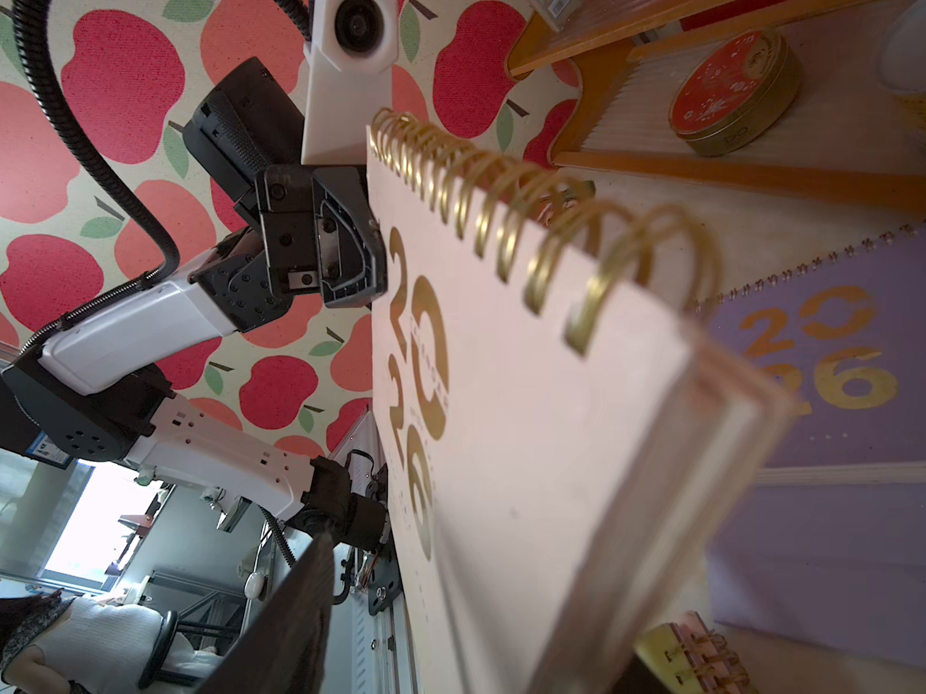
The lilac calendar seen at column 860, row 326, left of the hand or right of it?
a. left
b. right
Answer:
b
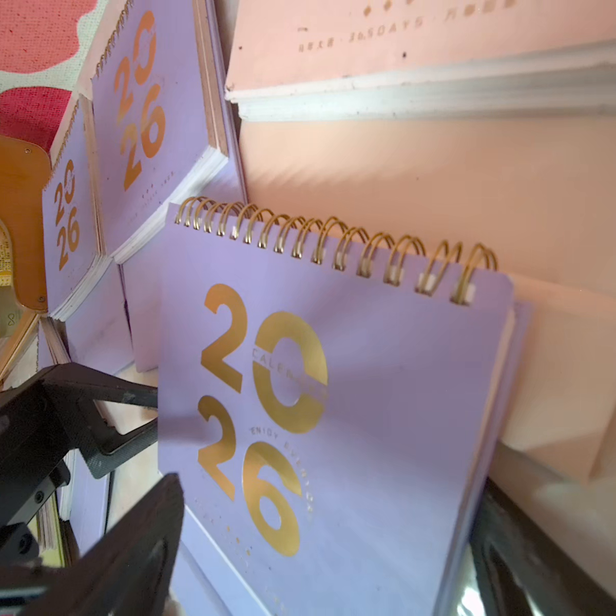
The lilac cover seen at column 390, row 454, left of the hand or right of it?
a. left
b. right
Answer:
b
